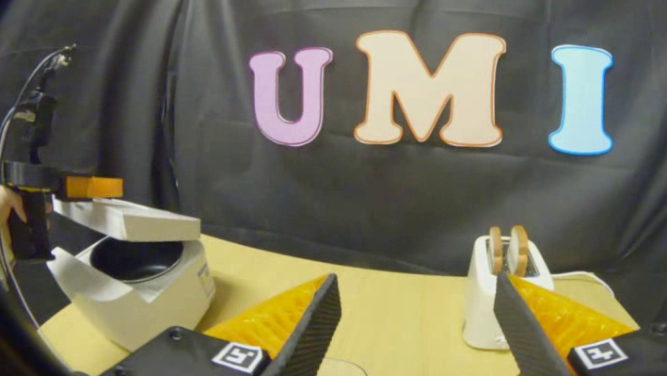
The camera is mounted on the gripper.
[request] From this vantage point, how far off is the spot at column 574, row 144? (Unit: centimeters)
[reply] Roughly 56.1 cm.
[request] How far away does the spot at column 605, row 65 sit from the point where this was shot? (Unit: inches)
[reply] Roughly 18.3 in.
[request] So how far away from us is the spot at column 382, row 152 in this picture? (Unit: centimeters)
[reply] Roughly 77.9 cm.
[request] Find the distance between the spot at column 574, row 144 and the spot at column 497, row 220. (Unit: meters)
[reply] Roughly 0.305 m.
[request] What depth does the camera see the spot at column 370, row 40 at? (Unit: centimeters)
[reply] Roughly 70.0 cm.
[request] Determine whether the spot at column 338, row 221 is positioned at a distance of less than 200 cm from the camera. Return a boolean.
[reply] True
